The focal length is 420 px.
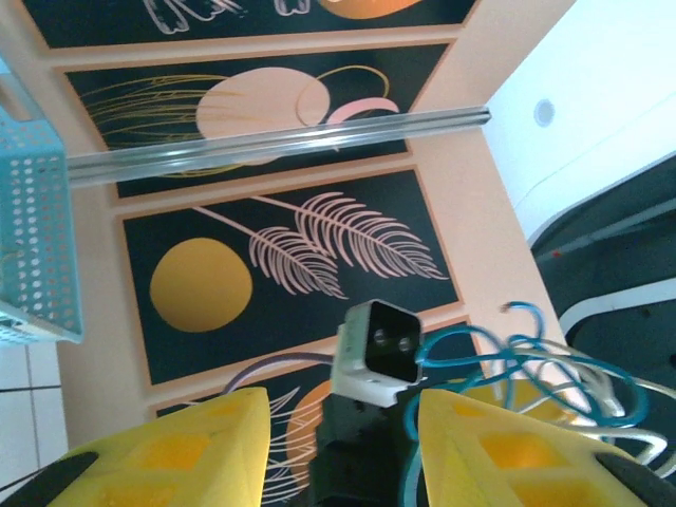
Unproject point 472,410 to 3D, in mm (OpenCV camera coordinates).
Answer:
(26, 29, 79)

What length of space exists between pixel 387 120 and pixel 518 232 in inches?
15.27

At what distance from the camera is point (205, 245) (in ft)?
2.61

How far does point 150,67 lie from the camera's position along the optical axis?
598 millimetres

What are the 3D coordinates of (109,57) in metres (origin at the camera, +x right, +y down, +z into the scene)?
(-0.308, -0.270, 0.562)

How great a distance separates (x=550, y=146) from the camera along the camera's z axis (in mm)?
2130

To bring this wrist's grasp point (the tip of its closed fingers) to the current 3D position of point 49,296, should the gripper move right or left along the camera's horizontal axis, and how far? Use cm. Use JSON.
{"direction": "left", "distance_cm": 35.7}

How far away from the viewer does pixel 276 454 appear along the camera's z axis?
2.362 ft

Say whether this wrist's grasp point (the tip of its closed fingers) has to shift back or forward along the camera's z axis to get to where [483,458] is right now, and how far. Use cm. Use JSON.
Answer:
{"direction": "back", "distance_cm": 3.1}

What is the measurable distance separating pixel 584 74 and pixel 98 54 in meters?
1.96

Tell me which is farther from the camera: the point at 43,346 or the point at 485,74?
the point at 485,74

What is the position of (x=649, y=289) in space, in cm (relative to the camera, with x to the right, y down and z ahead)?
(154.7, 16.8, 204.2)

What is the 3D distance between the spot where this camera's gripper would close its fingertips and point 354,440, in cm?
10.4

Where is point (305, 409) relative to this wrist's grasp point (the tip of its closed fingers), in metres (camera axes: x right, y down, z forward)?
(-0.056, 0.242, 0.657)

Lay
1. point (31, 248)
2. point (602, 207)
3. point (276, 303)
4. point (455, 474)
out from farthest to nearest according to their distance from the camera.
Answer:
point (602, 207) → point (276, 303) → point (31, 248) → point (455, 474)

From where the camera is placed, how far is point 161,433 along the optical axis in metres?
0.07

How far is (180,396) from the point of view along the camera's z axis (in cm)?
71.3

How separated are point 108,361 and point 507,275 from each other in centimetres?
79.8

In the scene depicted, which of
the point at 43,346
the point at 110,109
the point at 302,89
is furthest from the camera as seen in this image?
the point at 302,89

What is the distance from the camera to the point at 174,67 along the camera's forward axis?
0.61 metres

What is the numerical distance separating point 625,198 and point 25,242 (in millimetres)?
2440

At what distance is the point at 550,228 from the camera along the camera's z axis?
2.46 meters

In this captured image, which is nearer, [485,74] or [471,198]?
[485,74]

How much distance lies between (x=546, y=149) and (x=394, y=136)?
1.59 m

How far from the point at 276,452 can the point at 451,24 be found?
0.78m

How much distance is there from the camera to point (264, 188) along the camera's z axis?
848 mm

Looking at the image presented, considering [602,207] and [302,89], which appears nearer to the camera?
[302,89]
